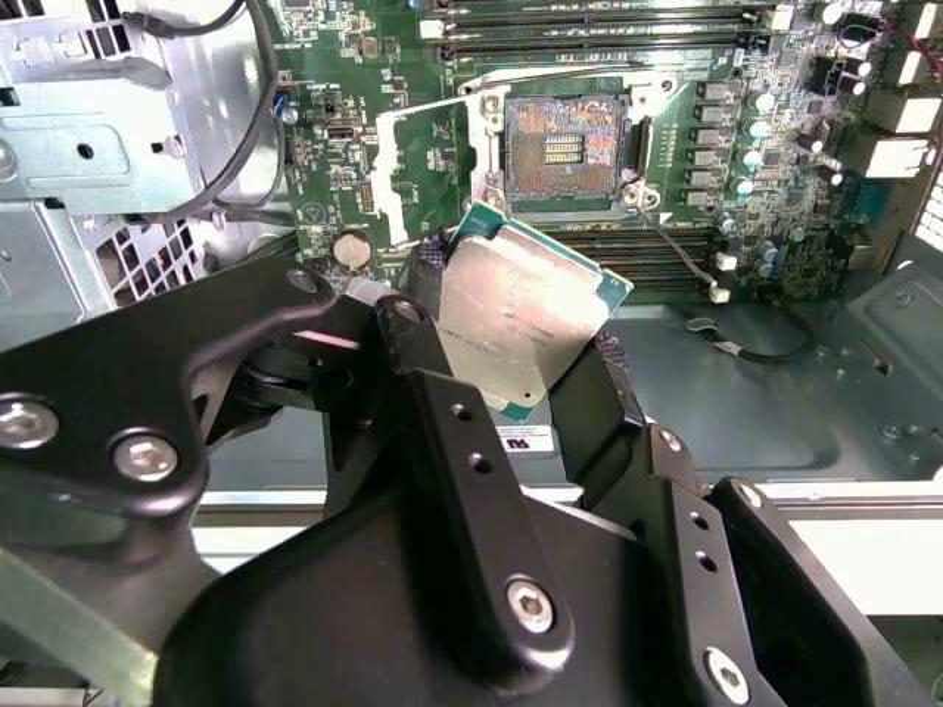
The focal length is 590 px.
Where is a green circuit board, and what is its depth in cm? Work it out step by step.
Pixel: (672, 111)
Opposite edges: (289, 150), (840, 150)
Size in the image = 840 - 289 = 551 px
True size: about 27.6 cm
Distance = focal length * true size / size in the image = 590 * 27.6 / 551 = 29.6 cm
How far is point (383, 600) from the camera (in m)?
0.064
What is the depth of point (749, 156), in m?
0.283
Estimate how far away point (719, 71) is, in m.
0.269
